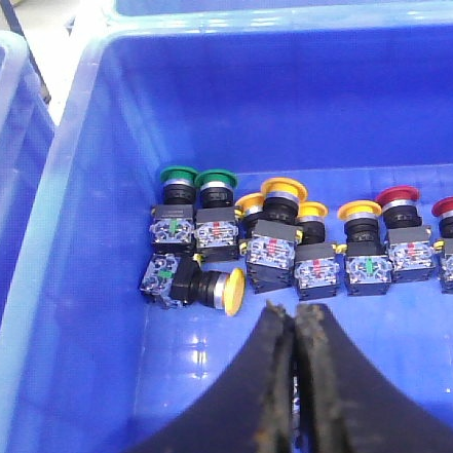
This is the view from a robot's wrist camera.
Is the gripper to the left of the blue crate at pixel (7, 123) in the image?
a) No b) Yes
a
How far in front of the end effector tip, along its axis, is the blue crate at pixel (7, 123)?
a) 13 centimetres b) 23 centimetres c) 7 centimetres d) 40 centimetres
b
